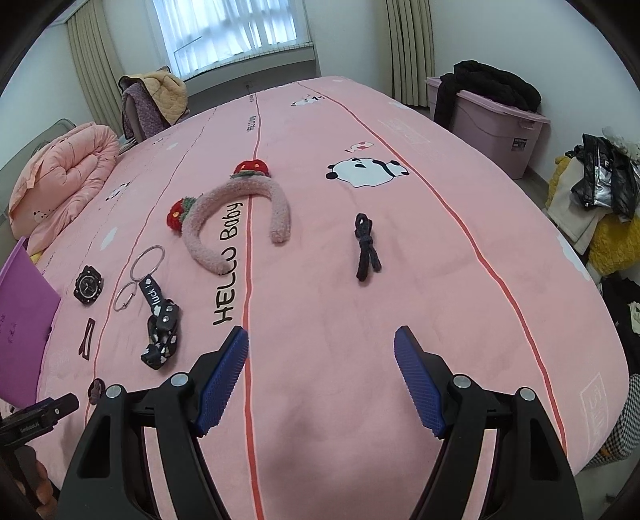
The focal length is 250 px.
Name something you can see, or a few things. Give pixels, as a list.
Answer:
- black knotted cord [366, 248]

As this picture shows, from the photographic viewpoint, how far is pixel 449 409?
62mm

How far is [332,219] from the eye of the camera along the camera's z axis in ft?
0.934

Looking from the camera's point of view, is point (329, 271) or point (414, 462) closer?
point (414, 462)

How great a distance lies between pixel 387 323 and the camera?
0.195 metres

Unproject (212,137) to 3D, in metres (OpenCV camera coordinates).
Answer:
(-0.367, -0.457, 0.675)

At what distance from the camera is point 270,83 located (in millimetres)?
2089

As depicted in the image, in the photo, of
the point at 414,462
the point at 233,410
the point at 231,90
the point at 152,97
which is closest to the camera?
the point at 414,462

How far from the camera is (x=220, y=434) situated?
157 millimetres

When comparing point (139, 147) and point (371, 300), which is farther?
point (139, 147)

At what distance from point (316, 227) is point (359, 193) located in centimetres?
7.7

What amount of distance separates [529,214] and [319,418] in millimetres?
362

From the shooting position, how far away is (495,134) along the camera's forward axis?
0.808m

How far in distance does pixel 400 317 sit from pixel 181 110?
206.8 cm

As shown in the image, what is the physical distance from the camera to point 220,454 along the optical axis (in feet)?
0.476

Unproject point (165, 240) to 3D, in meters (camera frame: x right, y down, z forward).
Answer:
(-0.252, -0.053, 0.338)

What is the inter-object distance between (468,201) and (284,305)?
258mm

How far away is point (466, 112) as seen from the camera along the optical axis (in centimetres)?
90.2
